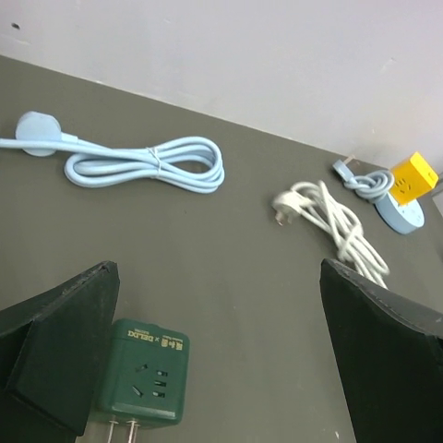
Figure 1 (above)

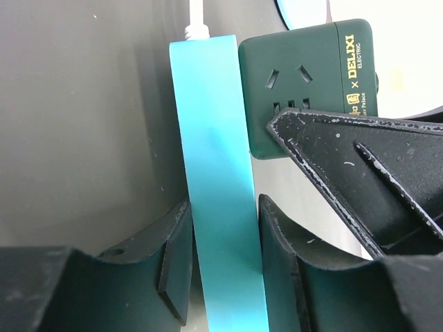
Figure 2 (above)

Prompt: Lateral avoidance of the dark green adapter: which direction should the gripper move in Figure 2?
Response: Left

